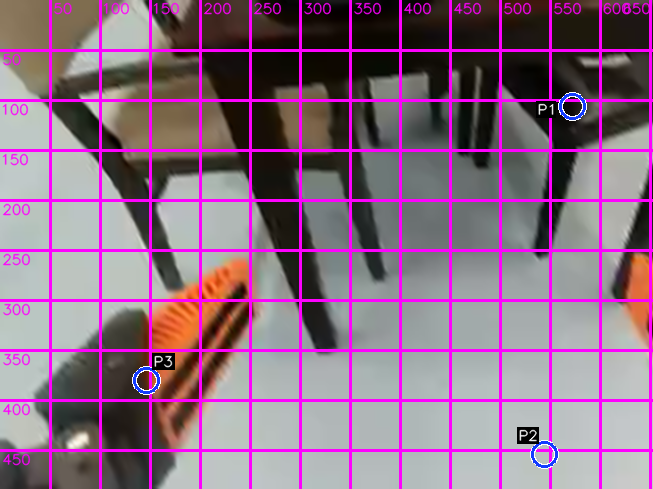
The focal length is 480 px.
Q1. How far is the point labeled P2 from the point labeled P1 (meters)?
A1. 0.644

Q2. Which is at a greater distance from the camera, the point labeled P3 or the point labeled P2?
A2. point labeled P2

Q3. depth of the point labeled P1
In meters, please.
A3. 0.832

